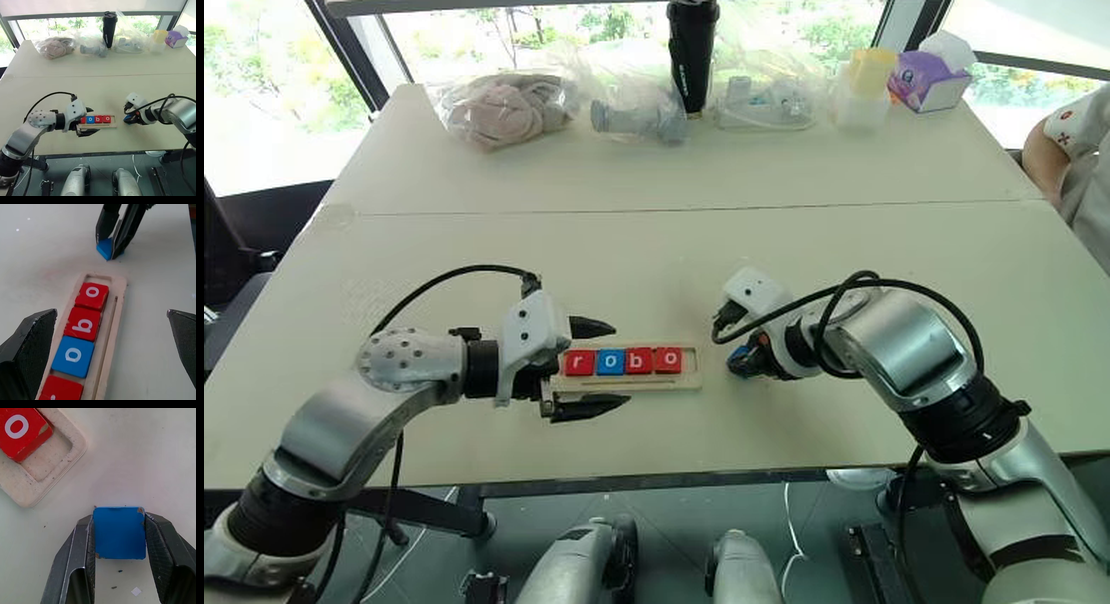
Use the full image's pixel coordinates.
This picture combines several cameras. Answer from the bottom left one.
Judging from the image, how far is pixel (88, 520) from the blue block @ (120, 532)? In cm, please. approximately 2.0 cm
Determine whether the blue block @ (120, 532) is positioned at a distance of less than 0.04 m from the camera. no
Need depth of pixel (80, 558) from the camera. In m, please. approximately 0.063 m
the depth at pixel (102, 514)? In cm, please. approximately 9.4 cm
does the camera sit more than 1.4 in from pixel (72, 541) yes
